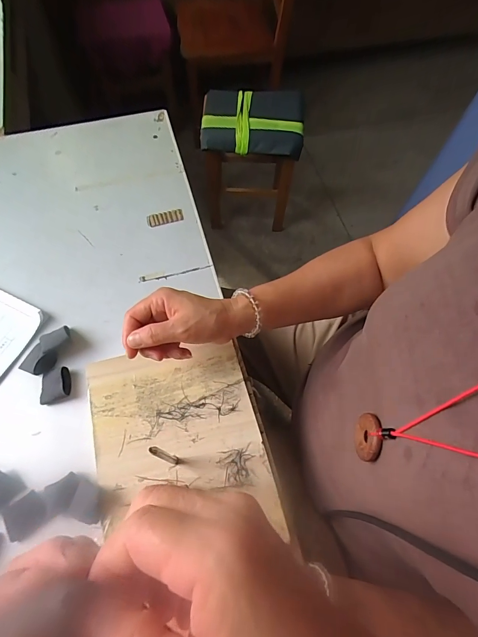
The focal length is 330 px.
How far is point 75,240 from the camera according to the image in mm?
511

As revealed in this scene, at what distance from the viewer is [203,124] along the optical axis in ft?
3.497

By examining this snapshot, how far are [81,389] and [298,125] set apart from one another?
39.47 inches

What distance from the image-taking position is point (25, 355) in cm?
43.3

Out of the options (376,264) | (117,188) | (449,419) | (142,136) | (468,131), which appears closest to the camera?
(449,419)

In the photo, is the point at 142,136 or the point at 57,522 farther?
the point at 142,136

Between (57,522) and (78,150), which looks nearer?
(57,522)

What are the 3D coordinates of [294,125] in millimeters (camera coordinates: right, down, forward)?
(174, -603, 1030)

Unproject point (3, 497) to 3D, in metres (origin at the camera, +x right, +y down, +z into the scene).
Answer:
(-0.263, 0.200, 0.368)

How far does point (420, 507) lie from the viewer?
0.691ft

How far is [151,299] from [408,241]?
0.281 metres

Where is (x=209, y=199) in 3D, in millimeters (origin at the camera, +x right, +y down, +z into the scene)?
(-120, -482, 1338)

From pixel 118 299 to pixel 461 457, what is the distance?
1.404 ft

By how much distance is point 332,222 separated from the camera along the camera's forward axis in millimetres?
1438

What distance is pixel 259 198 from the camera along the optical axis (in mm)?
1304

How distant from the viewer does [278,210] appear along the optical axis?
54.10 inches

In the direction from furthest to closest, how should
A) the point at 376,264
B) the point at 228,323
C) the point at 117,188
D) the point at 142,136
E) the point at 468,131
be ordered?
the point at 468,131, the point at 142,136, the point at 117,188, the point at 376,264, the point at 228,323

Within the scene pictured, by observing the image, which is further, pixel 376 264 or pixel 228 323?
pixel 376 264

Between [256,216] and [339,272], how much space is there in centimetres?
110.0

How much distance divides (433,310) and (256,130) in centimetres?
101.6

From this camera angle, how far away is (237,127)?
3.429 feet

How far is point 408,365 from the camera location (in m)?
0.240

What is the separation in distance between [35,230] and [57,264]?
0.294 ft
